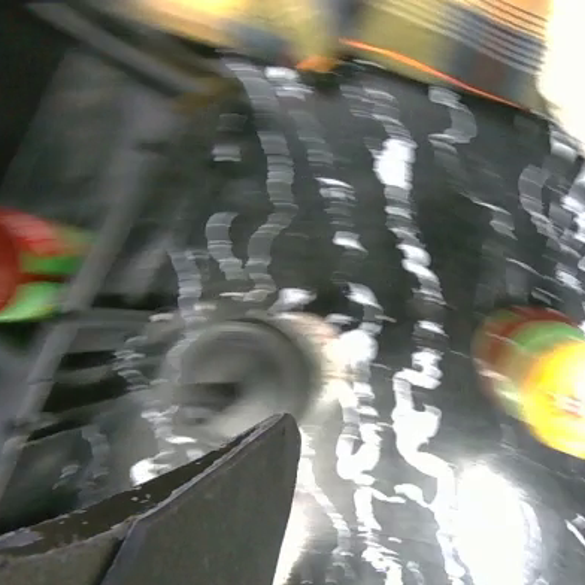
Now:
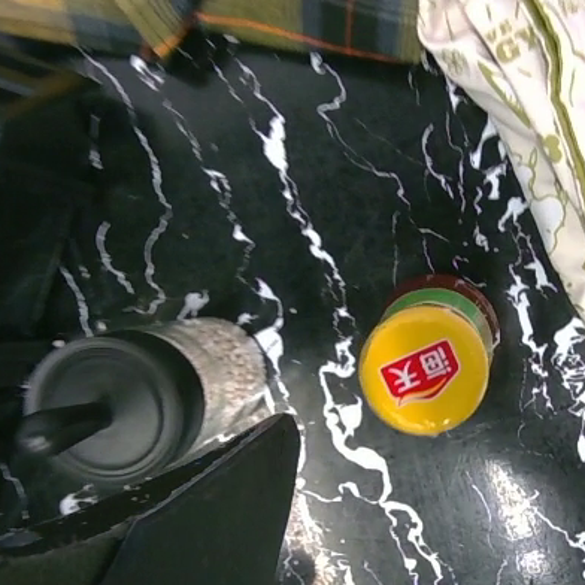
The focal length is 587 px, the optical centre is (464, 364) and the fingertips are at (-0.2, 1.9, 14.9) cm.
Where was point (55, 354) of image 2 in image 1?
[198, 332]
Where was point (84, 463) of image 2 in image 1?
[197, 433]
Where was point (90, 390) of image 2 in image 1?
[227, 370]
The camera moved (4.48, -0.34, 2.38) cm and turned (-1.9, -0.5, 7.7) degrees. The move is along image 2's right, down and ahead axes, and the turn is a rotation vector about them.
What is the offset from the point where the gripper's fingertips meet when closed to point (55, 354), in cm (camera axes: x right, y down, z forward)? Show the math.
Match in image 1: (198, 332)
Lens distortion: small
Without the rotation = (198, 332) rotated by (1.9, 0.5, -7.7) degrees = (201, 348)
Parallax in x = 201 − 55 = 146 px
Pixels from centre = 201 − 464 = -263 px
Depth = (focal length × move right − pixels from centre × move ahead) ÷ parallax = (587 × 4.48 − (-263) × 2.38) ÷ 146 = (2629.76 − (-625.94)) ÷ 146 = 3255.7 ÷ 146 = 22.3 cm
Right of the camera ≈ -15.7 cm
Down from the camera ≈ -0.4 cm
Offset = (right, down, depth) − fingertips = (-15.7, -0.4, 22.3) − (-0.2, 1.9, 14.9) = (-15.5, -2.3, 7.4) cm
Between the fingers? no
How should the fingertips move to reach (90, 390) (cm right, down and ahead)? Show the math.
Match in image 1: (227, 370)
Lens distortion: small
Without the rotation = (227, 370) rotated by (1.9, 0.5, -7.7) degrees = (235, 382)
Parallax in x = 235 − 90 = 145 px
Pixels from centre = 235 − 464 = -229 px
Depth = (focal length × move right − pixels from centre × move ahead) ÷ parallax = (587 × 4.48 − (-229) × 2.38) ÷ 145 = (2629.76 − (-545.02)) ÷ 145 = 3174.78 ÷ 145 = 21.9 cm
Right of the camera = (x − centre x) × depth ÷ focal length = (90 − 464) × 21.9 ÷ 587 = -14.0 cm
Down from the camera = (y − centre y) × depth ÷ focal length = (390 − 364) × 21.9 ÷ 587 = 1.0 cm
Offset = (right, down, depth) − fingertips = (-14.0, 1.0, 21.9) − (-0.2, 1.9, 14.9) = (-13.8, -0.9, 7.0) cm
Between the fingers? no
